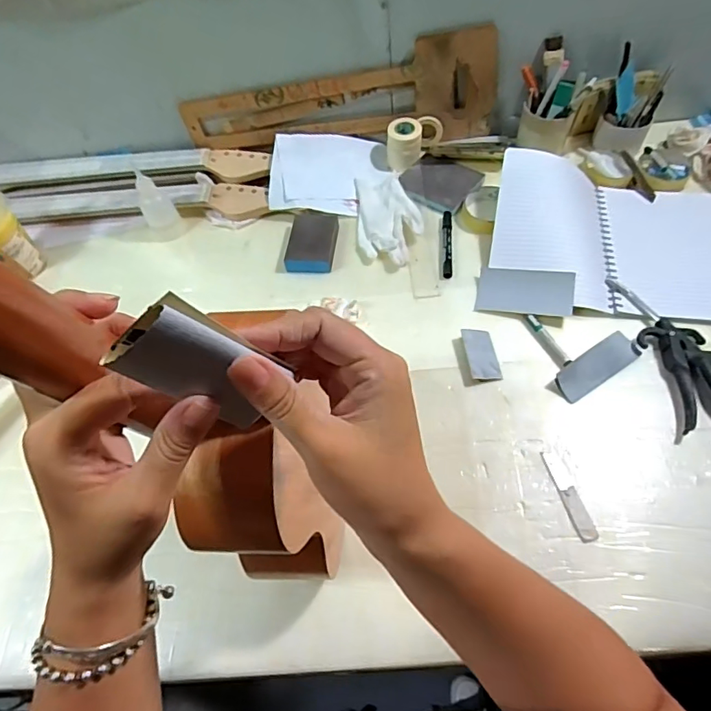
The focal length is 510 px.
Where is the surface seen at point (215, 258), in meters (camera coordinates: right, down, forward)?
(-0.220, -0.154, 0.801)

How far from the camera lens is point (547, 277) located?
2.311 feet

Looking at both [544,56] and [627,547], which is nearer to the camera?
[627,547]

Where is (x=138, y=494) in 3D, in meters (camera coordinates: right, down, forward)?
(-0.090, 0.058, 0.211)

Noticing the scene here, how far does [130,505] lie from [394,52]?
780 millimetres

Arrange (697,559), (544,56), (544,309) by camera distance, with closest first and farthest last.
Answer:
1. (697,559)
2. (544,309)
3. (544,56)

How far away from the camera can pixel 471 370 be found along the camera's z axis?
2.123ft

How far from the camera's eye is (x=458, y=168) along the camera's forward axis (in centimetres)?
84.9

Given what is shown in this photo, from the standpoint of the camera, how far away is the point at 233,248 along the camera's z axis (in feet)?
2.642

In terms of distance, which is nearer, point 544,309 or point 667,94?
point 544,309

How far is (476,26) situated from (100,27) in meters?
0.548

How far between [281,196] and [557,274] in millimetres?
438

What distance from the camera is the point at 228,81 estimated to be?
2.709 ft

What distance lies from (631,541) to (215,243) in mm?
695

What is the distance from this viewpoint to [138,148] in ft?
2.896

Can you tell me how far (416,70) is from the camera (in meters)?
0.786

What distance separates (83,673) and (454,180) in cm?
79.4

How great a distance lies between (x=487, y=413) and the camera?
625mm

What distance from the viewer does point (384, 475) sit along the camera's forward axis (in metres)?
0.209

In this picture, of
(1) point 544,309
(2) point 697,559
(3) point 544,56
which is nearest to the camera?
(2) point 697,559

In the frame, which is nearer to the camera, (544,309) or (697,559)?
(697,559)

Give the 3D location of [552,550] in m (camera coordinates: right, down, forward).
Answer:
(0.209, 0.207, 0.539)

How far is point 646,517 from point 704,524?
0.174 feet
